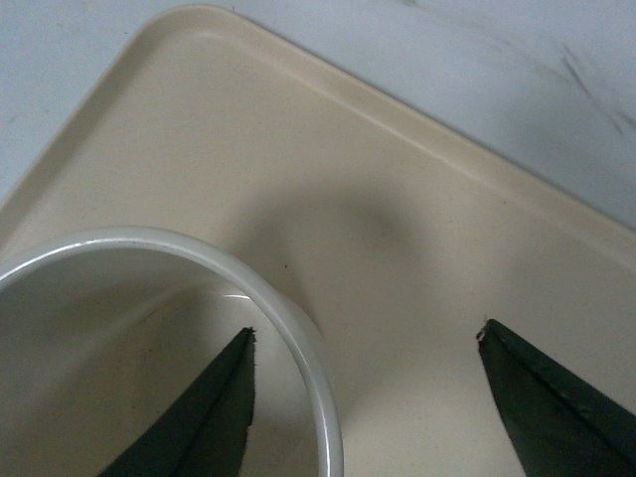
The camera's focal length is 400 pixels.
[request] Is the spot at pixel (52, 128) less than 260 mm away from where the picture was taken?
[reply] yes
[request] What's the camera depth reading for the spot at pixel (455, 224)? A rough figure will do.
[reply] 175 mm
[request] Range to the spot at pixel (589, 177)? A rough figure will do.
[reply] 179 mm
[request] please estimate depth for the spot at pixel (243, 402)
A rough figure will do.
[reply] 92 mm
[request] Tell me the distance from the camera to the spot at pixel (420, 245). A rough figure will do.
[reply] 174 mm
